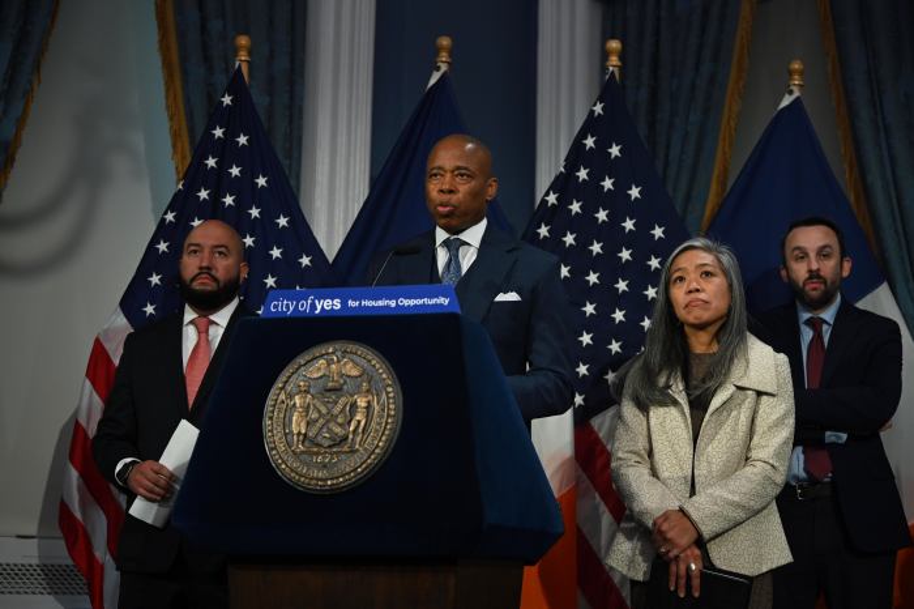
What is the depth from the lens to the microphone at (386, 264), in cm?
289.8
